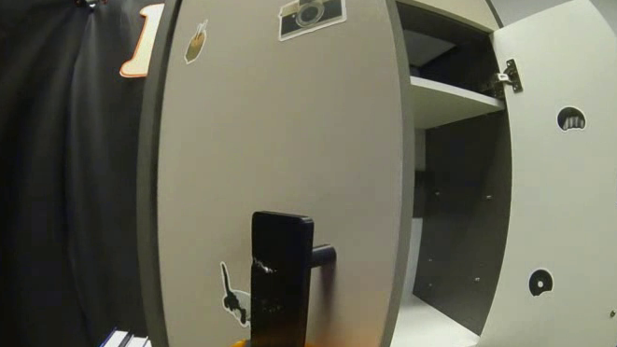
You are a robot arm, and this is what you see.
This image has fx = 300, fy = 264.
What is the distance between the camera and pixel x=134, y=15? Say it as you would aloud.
Five hundred ninety-six millimetres
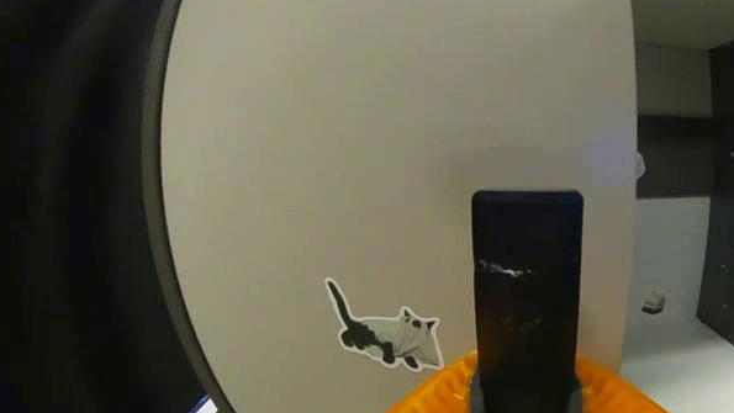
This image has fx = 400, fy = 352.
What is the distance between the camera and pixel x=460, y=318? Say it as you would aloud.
One hundred fifty-one millimetres
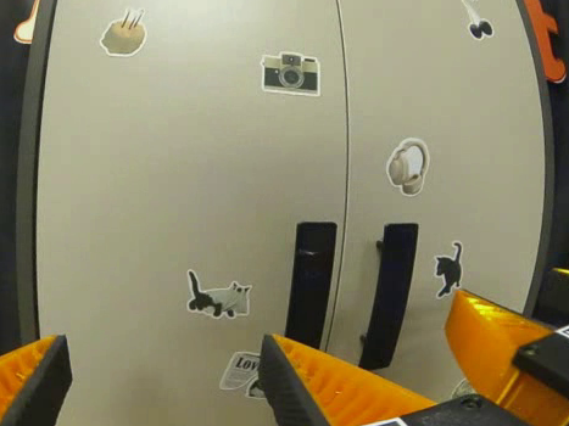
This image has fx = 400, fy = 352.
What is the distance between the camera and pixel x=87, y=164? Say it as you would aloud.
Two hundred seventy millimetres
